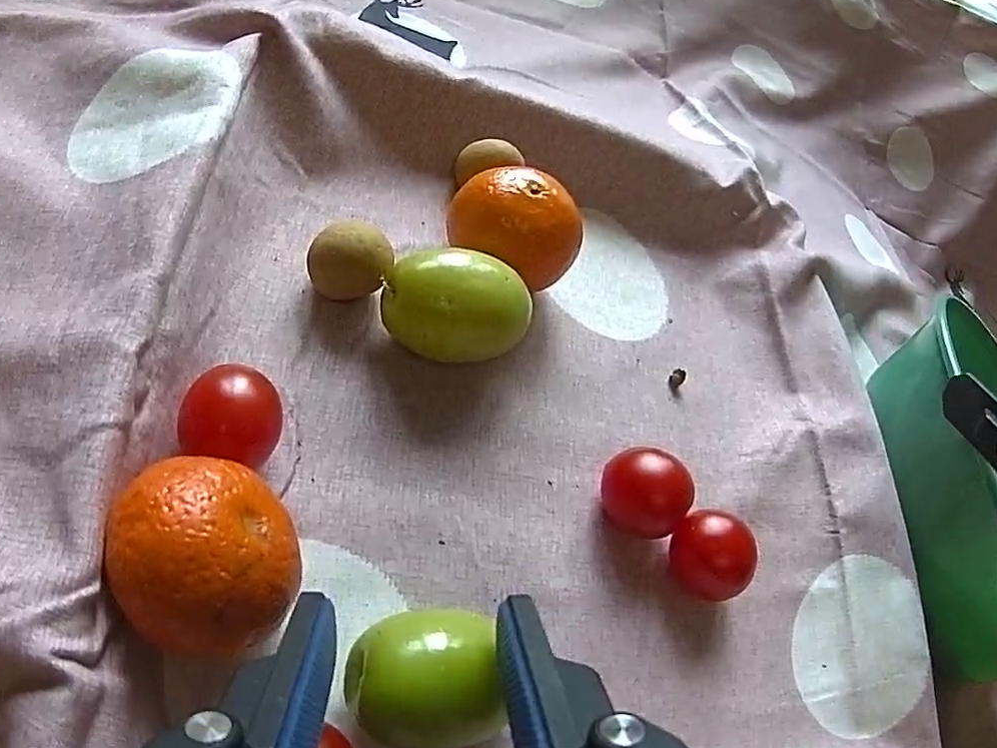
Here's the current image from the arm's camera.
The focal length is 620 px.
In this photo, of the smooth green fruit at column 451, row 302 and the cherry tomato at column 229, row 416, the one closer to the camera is the cherry tomato.
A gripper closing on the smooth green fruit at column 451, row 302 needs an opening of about 4.4 cm.
